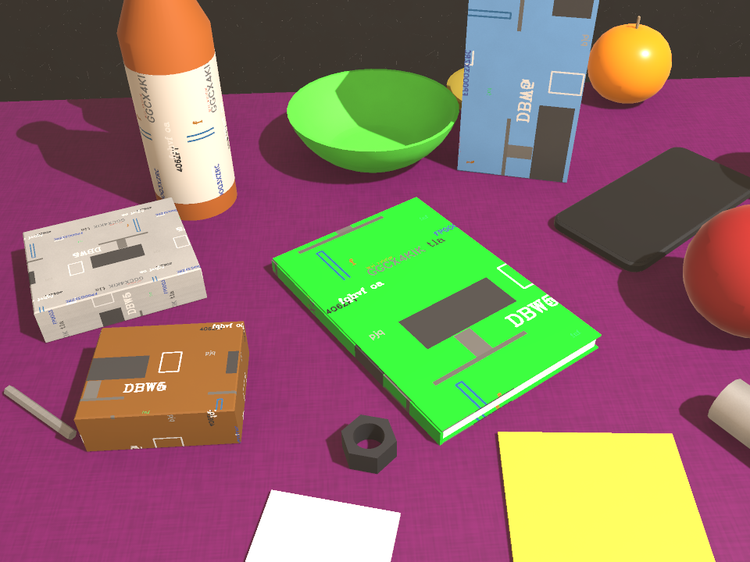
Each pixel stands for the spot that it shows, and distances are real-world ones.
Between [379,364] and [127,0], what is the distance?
10.82 inches

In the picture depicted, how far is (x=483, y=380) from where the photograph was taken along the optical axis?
42.7cm

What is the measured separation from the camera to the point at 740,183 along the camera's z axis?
0.58 meters

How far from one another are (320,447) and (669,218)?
30.7 cm

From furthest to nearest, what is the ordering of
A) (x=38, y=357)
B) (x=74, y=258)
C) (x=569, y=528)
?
(x=74, y=258), (x=38, y=357), (x=569, y=528)

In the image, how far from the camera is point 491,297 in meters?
0.48

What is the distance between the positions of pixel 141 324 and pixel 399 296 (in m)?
0.16

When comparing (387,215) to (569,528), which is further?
(387,215)

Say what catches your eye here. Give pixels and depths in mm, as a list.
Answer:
- phone (653,208): 555 mm
- box (110,268): 483 mm

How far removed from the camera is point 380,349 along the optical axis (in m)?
0.45

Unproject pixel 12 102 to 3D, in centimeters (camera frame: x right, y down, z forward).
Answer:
(-33.6, -16.5, 70.9)

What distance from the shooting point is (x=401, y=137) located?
2.112 ft

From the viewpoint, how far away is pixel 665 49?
2.140 ft

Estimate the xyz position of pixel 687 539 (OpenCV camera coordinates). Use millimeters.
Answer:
(147, 122, 361)

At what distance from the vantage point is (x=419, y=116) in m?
0.65

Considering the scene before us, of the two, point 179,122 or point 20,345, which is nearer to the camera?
point 20,345

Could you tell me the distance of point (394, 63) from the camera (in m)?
0.88

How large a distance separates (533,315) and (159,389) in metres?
0.22
